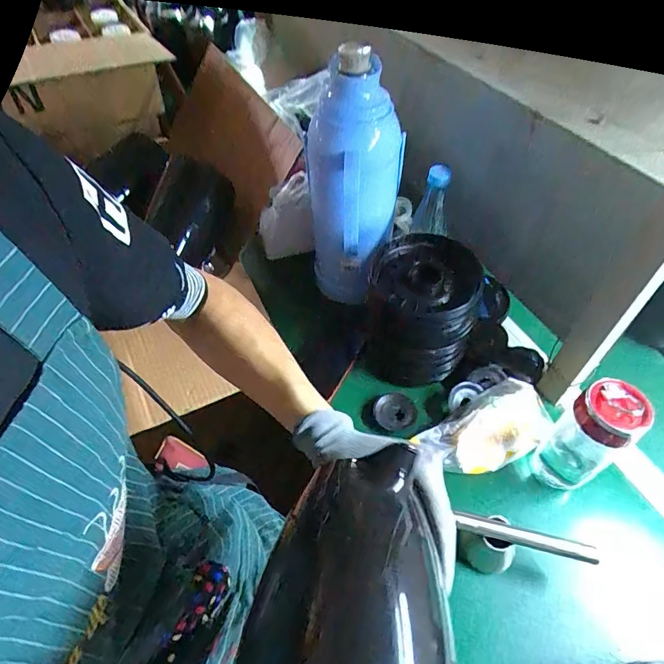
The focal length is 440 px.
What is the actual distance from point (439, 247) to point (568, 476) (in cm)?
33.4

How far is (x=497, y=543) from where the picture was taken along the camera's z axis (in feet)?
1.593

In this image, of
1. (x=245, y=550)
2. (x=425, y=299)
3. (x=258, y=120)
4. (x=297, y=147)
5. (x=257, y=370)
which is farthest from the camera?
(x=258, y=120)

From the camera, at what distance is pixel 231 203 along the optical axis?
76.6 centimetres

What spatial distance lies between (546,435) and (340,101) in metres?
0.512

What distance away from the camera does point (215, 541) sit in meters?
0.438

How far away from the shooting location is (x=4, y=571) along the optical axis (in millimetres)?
224

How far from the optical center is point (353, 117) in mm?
533

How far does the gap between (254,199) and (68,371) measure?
0.531 metres

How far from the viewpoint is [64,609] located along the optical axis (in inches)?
10.80

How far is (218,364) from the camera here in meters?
0.431

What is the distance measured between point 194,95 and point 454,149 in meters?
0.545

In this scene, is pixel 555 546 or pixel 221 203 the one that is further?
pixel 221 203

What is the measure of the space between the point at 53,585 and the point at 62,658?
6.9cm

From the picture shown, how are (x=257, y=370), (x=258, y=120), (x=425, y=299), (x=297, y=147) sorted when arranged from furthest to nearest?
(x=258, y=120), (x=297, y=147), (x=425, y=299), (x=257, y=370)

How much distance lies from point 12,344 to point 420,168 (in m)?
0.621

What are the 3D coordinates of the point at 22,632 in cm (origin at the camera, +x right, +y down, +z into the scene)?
(-17.2, 16.7, 24.5)

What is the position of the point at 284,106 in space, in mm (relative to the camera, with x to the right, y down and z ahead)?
(-83, -394, 770)

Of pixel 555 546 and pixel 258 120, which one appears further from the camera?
pixel 258 120

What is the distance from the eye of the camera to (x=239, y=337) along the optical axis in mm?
405

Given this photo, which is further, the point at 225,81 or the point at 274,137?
the point at 225,81

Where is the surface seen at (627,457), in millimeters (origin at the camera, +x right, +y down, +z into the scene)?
(380, 161, 567)

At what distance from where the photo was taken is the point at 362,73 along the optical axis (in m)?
0.491
